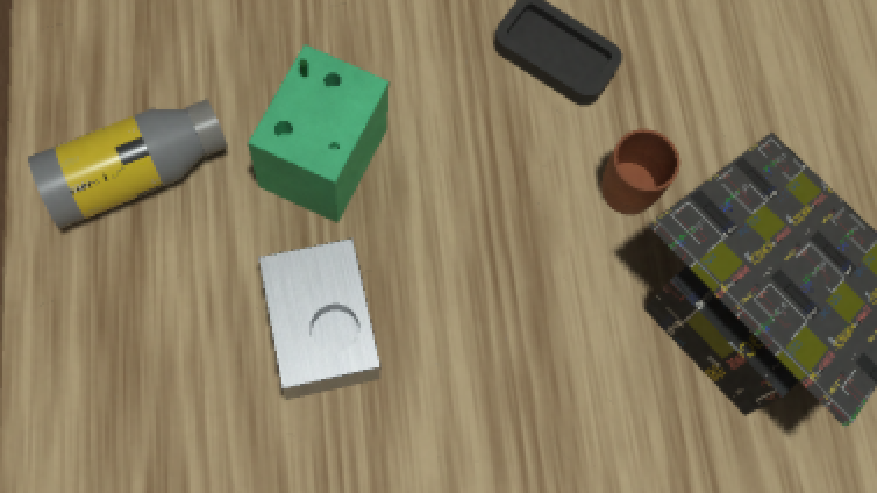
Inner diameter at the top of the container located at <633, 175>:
33 millimeters
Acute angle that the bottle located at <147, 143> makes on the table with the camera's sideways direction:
26 deg
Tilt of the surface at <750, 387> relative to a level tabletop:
90 deg
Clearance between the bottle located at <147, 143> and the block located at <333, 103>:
22 millimeters
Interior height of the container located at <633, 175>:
41 millimeters
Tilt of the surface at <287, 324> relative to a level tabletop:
0 deg
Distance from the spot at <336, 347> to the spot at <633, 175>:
199 millimeters
